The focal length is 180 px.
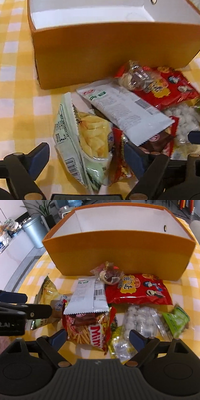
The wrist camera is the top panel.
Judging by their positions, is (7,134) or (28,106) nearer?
(7,134)

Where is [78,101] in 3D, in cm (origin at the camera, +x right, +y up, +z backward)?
(-3.1, -0.2, -25.9)

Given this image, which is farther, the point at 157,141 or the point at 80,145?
the point at 157,141

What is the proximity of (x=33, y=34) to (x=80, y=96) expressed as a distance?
0.12 m

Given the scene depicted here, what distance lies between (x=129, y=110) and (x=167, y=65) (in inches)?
5.94

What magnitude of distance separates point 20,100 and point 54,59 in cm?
8.5

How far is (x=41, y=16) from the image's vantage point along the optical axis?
338 mm

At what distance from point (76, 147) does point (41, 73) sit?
11.4 cm

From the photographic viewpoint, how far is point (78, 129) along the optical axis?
169 mm

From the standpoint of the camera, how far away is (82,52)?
0.21 metres

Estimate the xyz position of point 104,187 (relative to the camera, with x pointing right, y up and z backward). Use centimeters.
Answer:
(0.8, -11.1, -20.9)

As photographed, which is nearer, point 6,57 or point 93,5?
point 6,57

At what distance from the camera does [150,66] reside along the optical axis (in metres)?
0.29

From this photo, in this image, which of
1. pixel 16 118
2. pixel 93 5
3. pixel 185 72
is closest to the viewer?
pixel 16 118

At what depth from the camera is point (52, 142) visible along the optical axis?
22.3cm

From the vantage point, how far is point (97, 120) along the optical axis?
0.18 m

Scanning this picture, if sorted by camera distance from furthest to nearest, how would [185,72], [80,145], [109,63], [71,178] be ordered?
[185,72]
[109,63]
[71,178]
[80,145]

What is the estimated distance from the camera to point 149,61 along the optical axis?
0.28 metres

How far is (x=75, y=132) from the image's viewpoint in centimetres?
16.0

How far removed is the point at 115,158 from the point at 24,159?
0.12 meters

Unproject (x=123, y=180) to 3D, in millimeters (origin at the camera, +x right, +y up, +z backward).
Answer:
(32, -105, -217)

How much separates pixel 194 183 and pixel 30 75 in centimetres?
26.2

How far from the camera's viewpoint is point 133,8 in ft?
1.35
